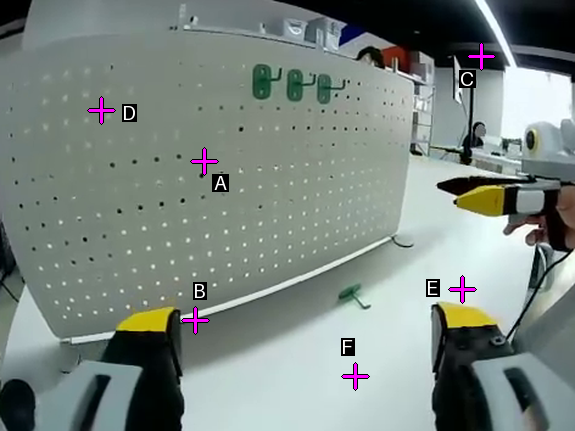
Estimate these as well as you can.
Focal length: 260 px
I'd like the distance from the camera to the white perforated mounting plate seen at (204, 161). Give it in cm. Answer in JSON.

{"estimate_cm": 28.4}

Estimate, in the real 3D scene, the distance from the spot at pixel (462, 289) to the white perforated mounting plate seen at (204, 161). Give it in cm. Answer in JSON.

{"estimate_cm": 47.5}

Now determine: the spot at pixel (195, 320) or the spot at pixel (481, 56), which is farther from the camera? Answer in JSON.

{"estimate": "spot at pixel (481, 56)"}

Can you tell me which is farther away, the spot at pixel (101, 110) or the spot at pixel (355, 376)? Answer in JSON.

{"estimate": "spot at pixel (355, 376)"}

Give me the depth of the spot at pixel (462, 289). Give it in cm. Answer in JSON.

{"estimate_cm": 38.5}

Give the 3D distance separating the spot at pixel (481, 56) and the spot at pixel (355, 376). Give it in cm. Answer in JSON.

{"estimate_cm": 588.8}

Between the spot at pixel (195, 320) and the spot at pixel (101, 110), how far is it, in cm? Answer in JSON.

{"estimate_cm": 30.1}

